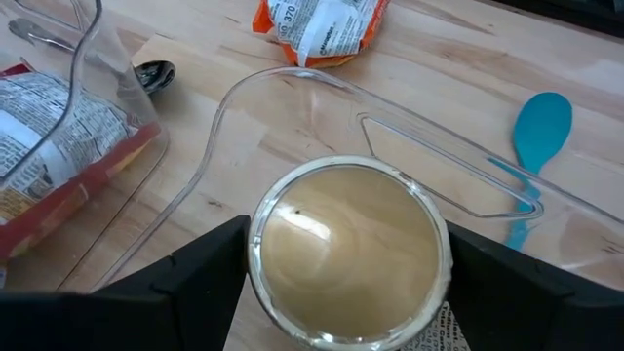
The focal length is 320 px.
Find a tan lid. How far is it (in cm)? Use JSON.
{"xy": [347, 243], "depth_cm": 8.3}
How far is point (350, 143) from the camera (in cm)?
23.8
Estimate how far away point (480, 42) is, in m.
0.282
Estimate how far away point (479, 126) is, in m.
0.243
